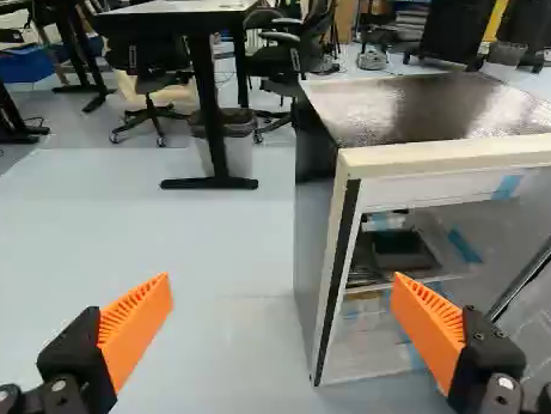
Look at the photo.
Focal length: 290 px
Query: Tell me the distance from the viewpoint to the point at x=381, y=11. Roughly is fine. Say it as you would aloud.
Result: Four hundred twenty centimetres.
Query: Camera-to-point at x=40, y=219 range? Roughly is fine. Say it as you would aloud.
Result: One hundred fifty-two centimetres.
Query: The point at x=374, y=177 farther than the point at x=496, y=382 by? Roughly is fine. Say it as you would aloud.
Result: Twenty-eight centimetres.
